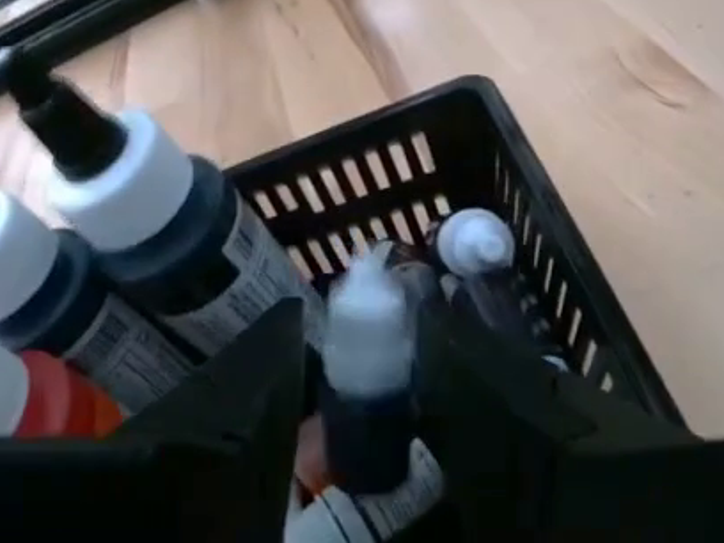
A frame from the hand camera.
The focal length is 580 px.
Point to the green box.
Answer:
Not in view
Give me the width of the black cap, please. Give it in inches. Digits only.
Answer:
0.4
